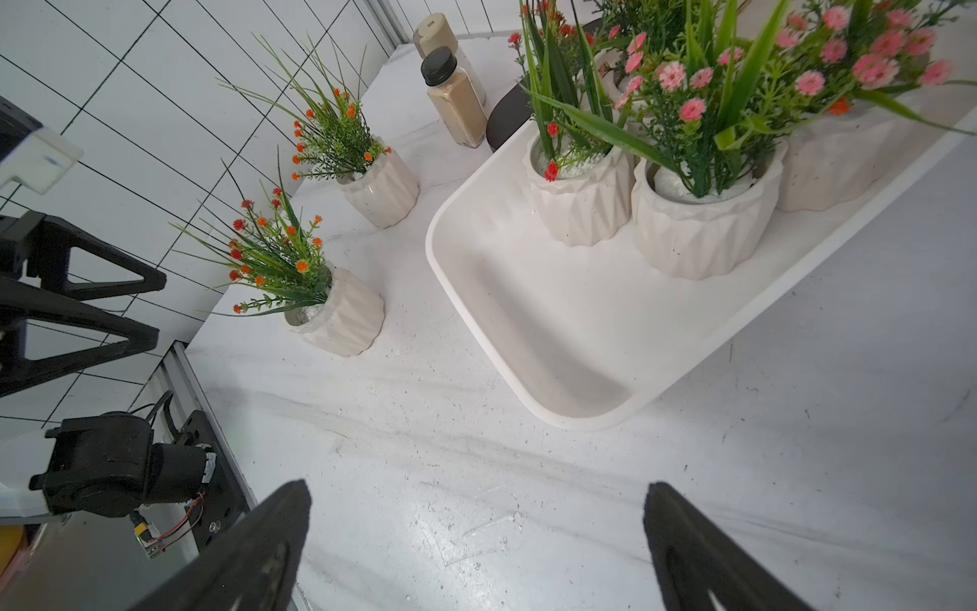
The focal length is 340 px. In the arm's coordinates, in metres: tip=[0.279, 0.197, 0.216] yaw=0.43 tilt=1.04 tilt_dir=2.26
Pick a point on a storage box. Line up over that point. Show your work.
Storage box: at (549, 327)
Going straight down, the gripper lands at: (586, 509)
Error right in the picture ≈ -0.013 m
Error up in the picture ≈ 0.140 m
Picture right, in the arm's axes = (cos(yaw), sin(yaw)) = (cos(0.43), sin(0.43)) = (0.909, 0.417)
Picture up, in the arm's axes = (-sin(yaw), cos(yaw)) = (-0.417, 0.909)
Move = error right × picture right + error up × picture up = -0.013 × (0.909, 0.417) + 0.140 × (-0.417, 0.909) = (-0.070, 0.122) m
Goal = tip + move = (0.279, 0.197) + (-0.070, 0.122) = (0.209, 0.319) m
Distance to move = √((-0.070)² + 0.122²) = 0.141 m
Lined up already (within 0.02 m)? 0.141 ≥ 0.02, so no
